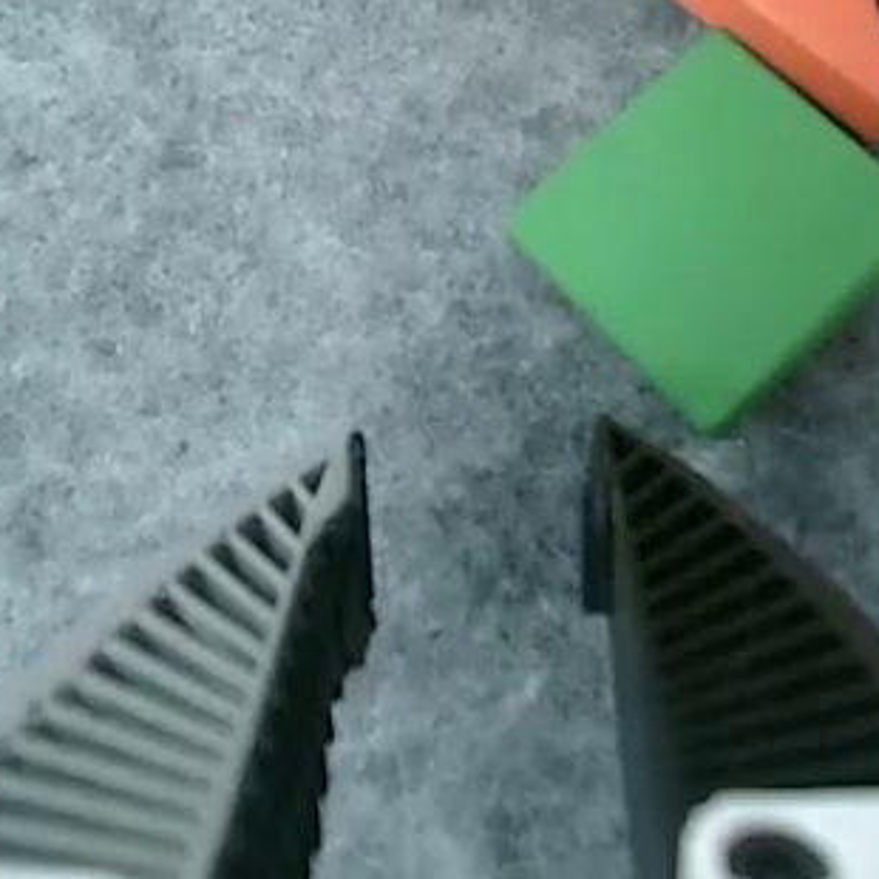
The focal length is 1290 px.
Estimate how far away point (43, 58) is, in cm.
16.6
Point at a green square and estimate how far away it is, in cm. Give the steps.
Pixel: (718, 225)
Edges: (607, 337), (828, 120)
Size in the image = √((828 − 607)² + (337 − 120)²) = 310 px
Real size ≈ 3.3 cm
Distance from the camera = focal length × real size / size in the image = 1290 × 3.3 / 310 = 13.7 cm
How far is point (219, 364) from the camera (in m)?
0.155
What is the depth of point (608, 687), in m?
0.139
